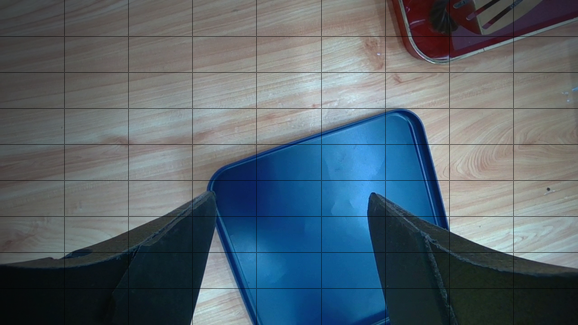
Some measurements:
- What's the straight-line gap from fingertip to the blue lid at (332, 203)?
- 4 inches.
